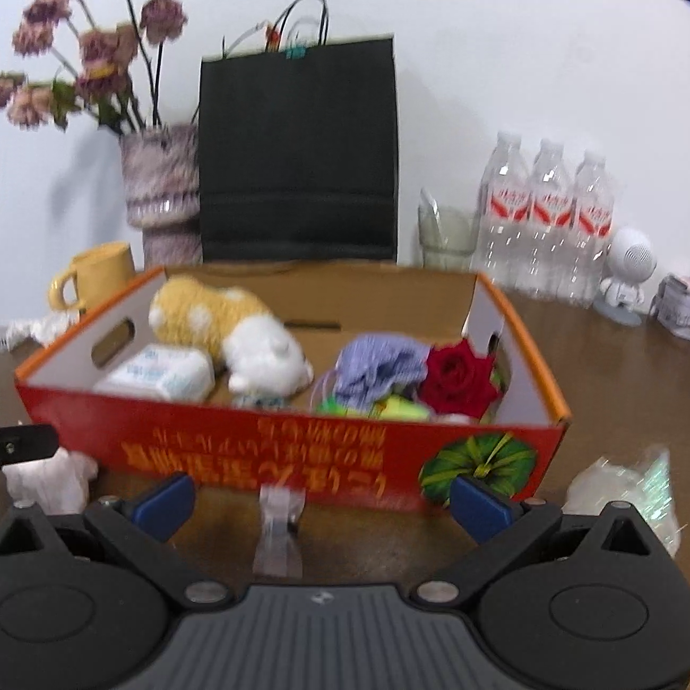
Of the two, the yellow plush toy at column 230, row 324 and the orange-edged cardboard box at column 350, row 460, which one is farther back? Tell me briefly.
Answer:
The yellow plush toy.
I'm curious how wide the yellow plush toy at column 230, row 324 is. Tell me briefly.
Answer:
Maybe 6.4 cm.
